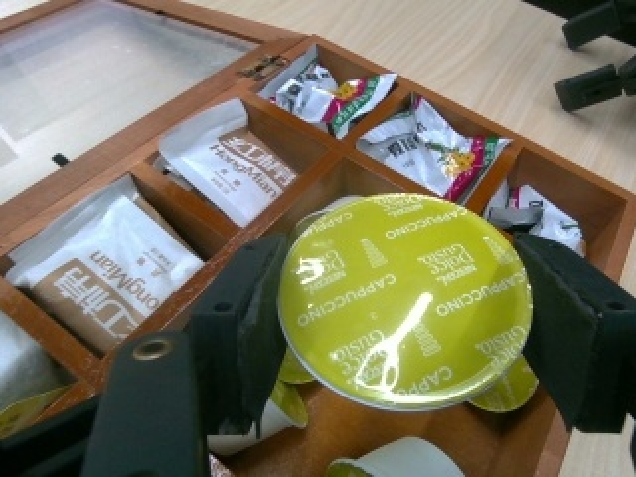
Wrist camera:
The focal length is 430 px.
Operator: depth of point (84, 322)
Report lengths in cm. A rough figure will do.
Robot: It's 16 cm away.
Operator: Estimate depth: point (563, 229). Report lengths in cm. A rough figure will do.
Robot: Roughly 20 cm.
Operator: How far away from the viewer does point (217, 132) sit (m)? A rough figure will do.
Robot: Around 0.20 m.
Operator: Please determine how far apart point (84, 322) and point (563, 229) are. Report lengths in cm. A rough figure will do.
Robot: Around 20 cm.
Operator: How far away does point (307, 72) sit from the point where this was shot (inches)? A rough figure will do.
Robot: 9 in.
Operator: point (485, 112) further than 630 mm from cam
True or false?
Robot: false
